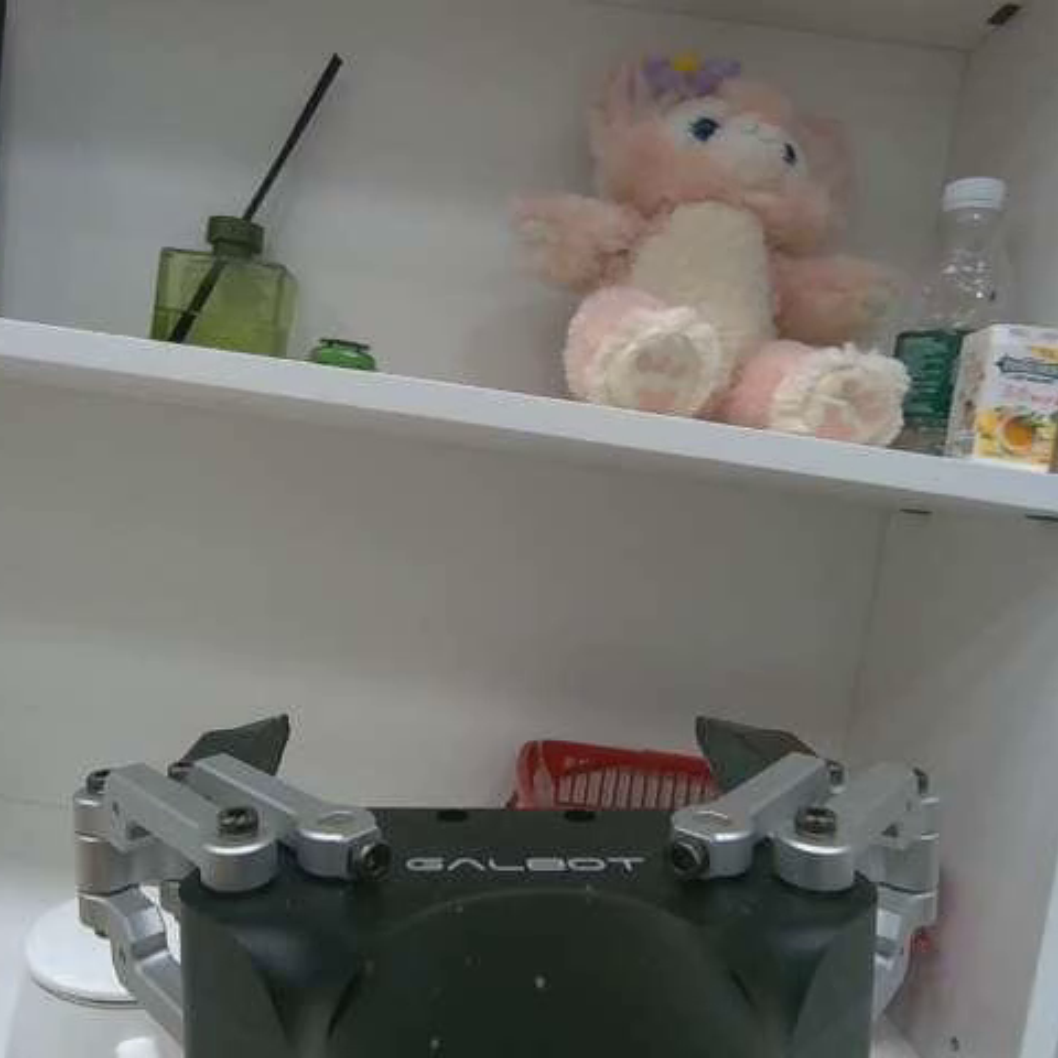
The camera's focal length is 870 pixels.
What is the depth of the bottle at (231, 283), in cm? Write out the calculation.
Actual size ≈ 9.1 cm
Opposite edges: (160, 274), (293, 291)
Apparent size = sqrt((293 - 160)^2 + (291 - 274)^2) = 134 px
Distance = focal length * actual size / apparent size = 870 * 9.1 / 134 = 59.1 cm
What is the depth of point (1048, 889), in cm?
41.6
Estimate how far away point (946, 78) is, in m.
0.608
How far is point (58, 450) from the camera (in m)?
0.635
